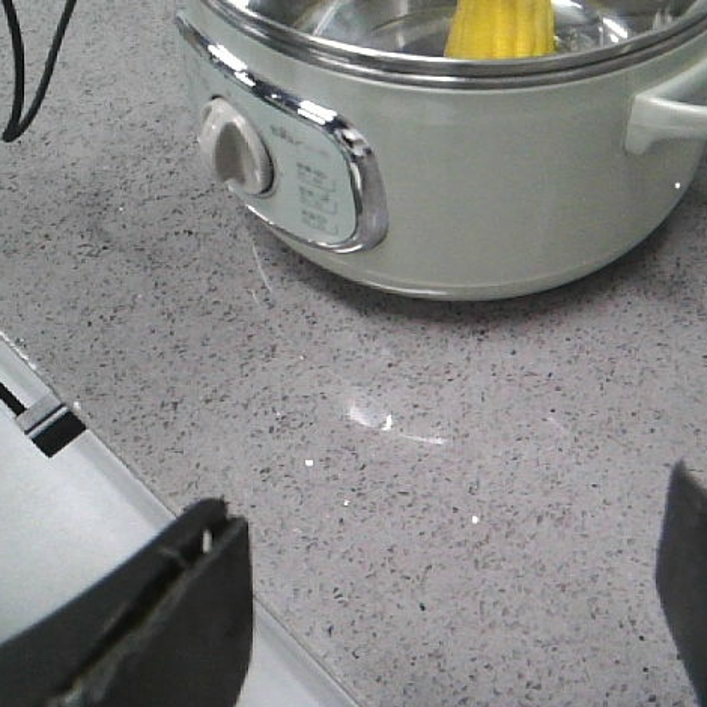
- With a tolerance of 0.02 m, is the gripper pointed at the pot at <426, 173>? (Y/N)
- N
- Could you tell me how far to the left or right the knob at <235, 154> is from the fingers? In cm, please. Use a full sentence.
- To line the gripper up with the knob at <235, 154>, it needs to move 8.3 cm to the left.
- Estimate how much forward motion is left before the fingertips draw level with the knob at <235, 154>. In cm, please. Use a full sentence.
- To be level with the knob at <235, 154>, the gripper must still advance 19.9 cm.
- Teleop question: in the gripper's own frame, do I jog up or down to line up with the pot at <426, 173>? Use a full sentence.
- For pointing at the pot at <426, 173>, the required vertical shift in the gripper frame is up.
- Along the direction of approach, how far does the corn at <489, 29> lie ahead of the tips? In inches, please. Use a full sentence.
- Looking down the gripper's axis, the fingertips are behind the corn at <489, 29> by 10.1 in.
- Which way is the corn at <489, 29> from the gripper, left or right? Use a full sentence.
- The corn at <489, 29> is positioned to the gripper's right.
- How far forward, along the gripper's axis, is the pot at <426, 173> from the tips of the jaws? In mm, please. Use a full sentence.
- The approach-axis offset between the TCP and the pot at <426, 173> is 173 mm.
